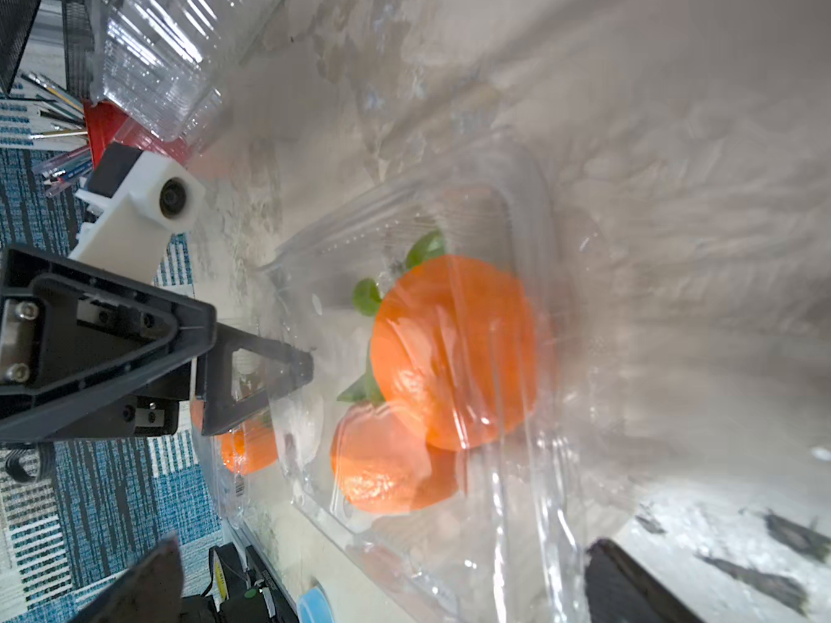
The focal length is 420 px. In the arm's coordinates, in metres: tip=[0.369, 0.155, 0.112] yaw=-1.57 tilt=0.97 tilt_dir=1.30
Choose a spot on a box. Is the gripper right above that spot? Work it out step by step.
Box: at (522, 589)
Where the gripper would land: (610, 441)
Gap right in the picture: about -0.029 m
Gap up in the picture: about -0.083 m
Picture right, in the arm's axes = (cos(yaw), sin(yaw)) = (cos(-1.57), sin(-1.57)) = (0.001, -1.000)
Picture up, in the arm's axes = (-sin(yaw), cos(yaw)) = (1.000, 0.001)
Move = gap right * picture right + gap up * picture up = -0.029 * (0.001, -1.000) + (-0.083) * (1.000, 0.001) = (-0.083, 0.029) m
Goal = tip + move = (0.369, 0.155) + (-0.083, 0.029) = (0.286, 0.184) m
Length of the move = sqrt((-0.083)^2 + 0.029^2) = 0.088 m
Lined up (within 0.02 m)? 0.088 >= 0.02, so no
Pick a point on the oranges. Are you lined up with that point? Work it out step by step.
Oranges: at (460, 345)
Where the gripper would land: (610, 441)
Gap right in the picture: about -0.040 m
Gap up in the picture: about 0.030 m
Picture right, in the arm's axes = (cos(yaw), sin(yaw)) = (cos(-1.57), sin(-1.57)) = (0.001, -1.000)
Picture up, in the arm's axes = (-sin(yaw), cos(yaw)) = (1.000, 0.001)
Move = gap right * picture right + gap up * picture up = -0.040 * (0.001, -1.000) + 0.030 * (1.000, 0.001) = (0.030, 0.040) m
Goal = tip + move = (0.369, 0.155) + (0.030, 0.040) = (0.399, 0.195) m
Length of the move = sqrt(0.030^2 + 0.040^2) = 0.050 m
Lined up (within 0.02 m)? 0.050 >= 0.02, so no
